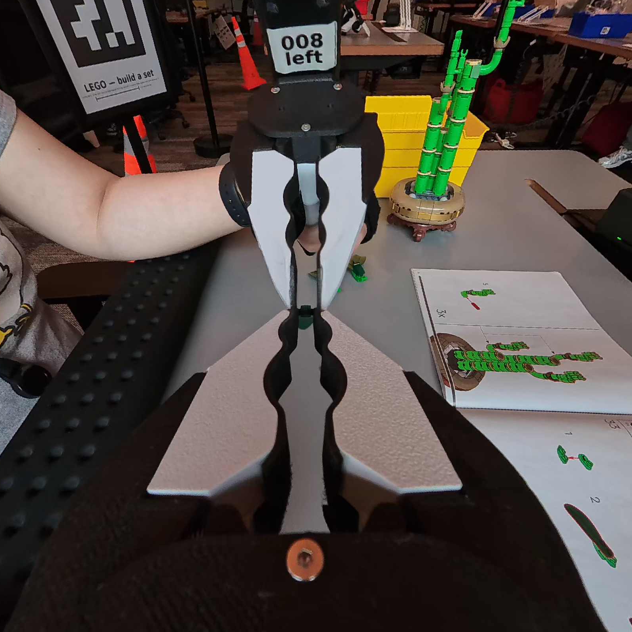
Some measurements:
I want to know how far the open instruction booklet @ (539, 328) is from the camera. 0.330m
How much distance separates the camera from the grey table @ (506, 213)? 0.514m
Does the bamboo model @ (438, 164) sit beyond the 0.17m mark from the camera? yes
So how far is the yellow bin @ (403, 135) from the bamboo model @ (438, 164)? 0.093m
